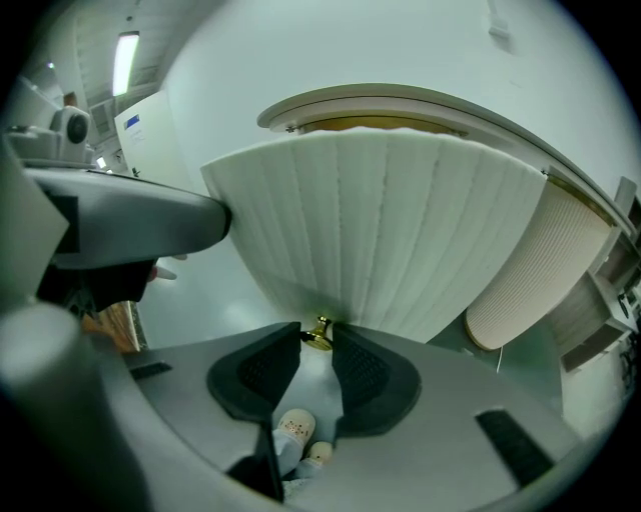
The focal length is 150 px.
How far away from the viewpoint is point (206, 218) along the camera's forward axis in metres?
0.057

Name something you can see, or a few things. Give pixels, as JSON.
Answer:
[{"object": "ribbed white desk support", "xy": [537, 269]}, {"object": "small brass knob", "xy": [318, 333]}]

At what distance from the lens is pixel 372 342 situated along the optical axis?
7.7 centimetres
